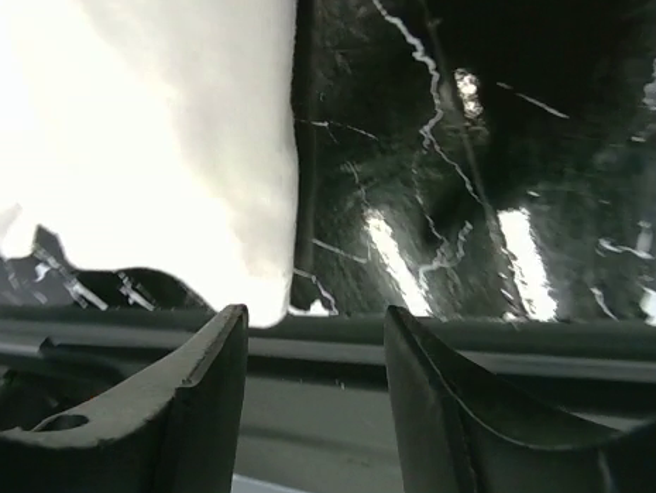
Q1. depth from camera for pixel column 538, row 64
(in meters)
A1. It's about 0.103 meters away.

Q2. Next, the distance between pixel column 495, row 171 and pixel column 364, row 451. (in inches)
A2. Just about 6.8 inches.

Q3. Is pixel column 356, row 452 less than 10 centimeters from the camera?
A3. no

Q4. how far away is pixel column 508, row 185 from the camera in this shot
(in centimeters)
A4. Looks like 12.5 centimeters.

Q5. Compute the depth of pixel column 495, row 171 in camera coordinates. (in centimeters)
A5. Roughly 12.4 centimeters from the viewpoint.

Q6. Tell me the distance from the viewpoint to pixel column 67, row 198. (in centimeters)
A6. It's 18.1 centimeters away.

